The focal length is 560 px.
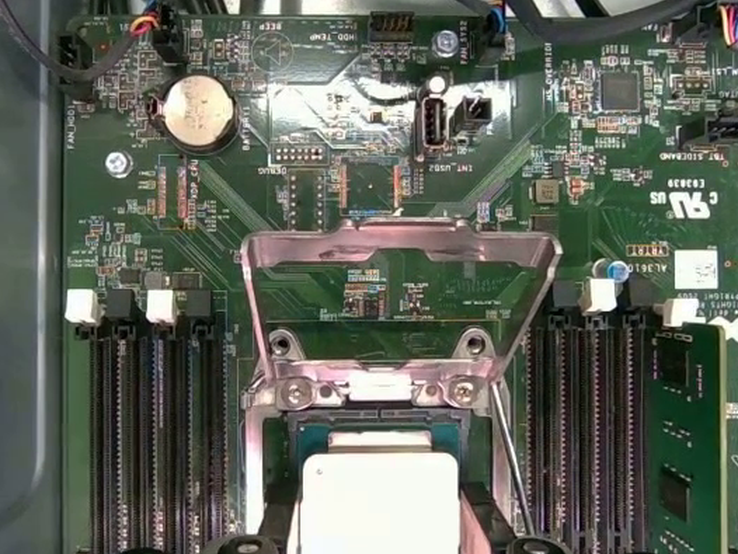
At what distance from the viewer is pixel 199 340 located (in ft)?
0.491

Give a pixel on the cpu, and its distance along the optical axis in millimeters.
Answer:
[379,519], 146 millimeters

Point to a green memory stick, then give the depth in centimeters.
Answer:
[683, 421], 14.6 centimeters

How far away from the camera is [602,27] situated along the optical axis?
15.6 centimetres

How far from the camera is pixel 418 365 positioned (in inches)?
6.17

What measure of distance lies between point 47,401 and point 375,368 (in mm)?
91

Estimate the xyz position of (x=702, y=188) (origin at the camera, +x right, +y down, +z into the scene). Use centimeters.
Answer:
(9.9, -2.6, 16.8)

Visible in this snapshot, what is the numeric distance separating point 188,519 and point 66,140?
0.372 ft

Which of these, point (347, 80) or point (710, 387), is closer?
point (710, 387)

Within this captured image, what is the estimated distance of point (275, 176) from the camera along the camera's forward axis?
15.9 centimetres

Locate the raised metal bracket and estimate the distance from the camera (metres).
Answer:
(400, 261), 0.162 metres

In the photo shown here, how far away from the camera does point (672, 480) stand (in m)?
0.150

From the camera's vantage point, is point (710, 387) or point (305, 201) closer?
point (710, 387)

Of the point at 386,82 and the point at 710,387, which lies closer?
the point at 710,387

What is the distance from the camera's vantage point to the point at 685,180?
168 millimetres

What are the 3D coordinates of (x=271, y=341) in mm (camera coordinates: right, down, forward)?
(-28, 18, 158)

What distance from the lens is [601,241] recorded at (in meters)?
0.166

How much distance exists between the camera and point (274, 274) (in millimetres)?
159

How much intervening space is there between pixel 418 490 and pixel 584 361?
5.9cm

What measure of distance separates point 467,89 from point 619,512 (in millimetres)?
129
